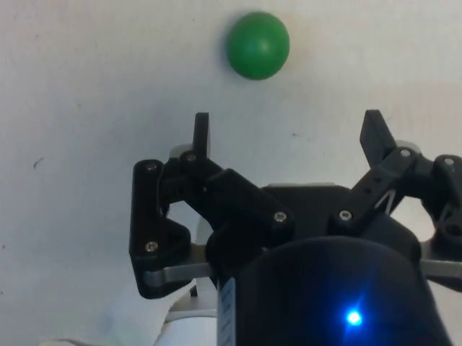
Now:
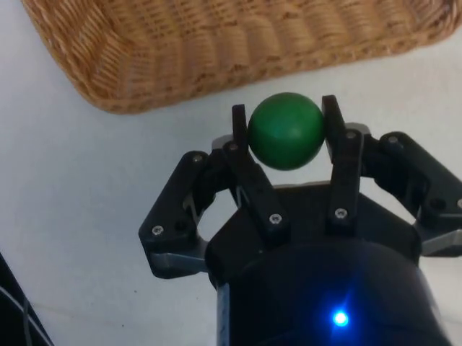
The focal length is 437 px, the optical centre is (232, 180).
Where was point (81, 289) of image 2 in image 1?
out of view
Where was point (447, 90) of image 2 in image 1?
out of view
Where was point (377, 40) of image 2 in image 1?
out of view
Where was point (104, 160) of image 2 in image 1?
out of view
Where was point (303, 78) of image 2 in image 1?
out of view
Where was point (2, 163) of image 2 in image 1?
out of view
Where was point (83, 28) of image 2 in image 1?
out of view
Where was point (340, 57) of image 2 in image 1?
out of view
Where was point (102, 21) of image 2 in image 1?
out of view
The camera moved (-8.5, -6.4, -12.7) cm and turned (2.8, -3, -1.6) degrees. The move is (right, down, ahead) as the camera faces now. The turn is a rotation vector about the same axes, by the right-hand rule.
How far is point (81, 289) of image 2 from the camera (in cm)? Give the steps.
Match in image 1: out of view, so can't triangulate
Depth by eye ~ 59.7 cm
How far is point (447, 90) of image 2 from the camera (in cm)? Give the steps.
Match in image 1: out of view, so can't triangulate
Depth by eye ~ 40.0 cm
